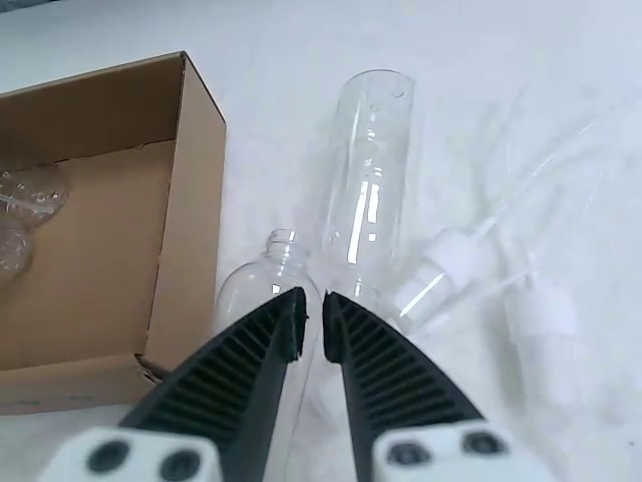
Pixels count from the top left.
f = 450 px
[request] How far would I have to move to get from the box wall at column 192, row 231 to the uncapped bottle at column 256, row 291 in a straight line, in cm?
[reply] 4.0
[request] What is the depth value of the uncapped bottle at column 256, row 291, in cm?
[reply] 19.4
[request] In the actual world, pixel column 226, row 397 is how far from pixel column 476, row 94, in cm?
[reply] 21.6
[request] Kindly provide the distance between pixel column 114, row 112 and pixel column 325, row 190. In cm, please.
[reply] 12.1
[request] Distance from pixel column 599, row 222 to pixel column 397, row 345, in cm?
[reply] 14.0
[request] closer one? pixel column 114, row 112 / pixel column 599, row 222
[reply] pixel column 599, row 222
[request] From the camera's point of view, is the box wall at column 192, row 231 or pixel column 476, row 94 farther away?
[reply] pixel column 476, row 94
